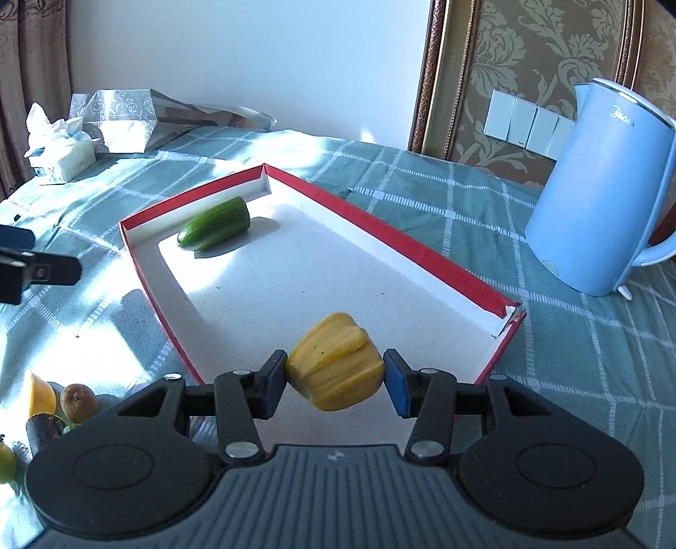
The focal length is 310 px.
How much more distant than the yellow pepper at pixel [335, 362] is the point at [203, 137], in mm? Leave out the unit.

384

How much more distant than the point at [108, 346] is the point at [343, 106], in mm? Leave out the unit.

376

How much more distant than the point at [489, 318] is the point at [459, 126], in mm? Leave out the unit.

271

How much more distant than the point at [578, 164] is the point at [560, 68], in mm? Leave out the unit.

101

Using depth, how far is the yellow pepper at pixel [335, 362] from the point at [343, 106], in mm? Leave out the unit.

595

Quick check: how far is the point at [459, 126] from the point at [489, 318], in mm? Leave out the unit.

427

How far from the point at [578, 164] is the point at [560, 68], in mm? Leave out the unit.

297

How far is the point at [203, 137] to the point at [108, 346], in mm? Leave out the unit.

448

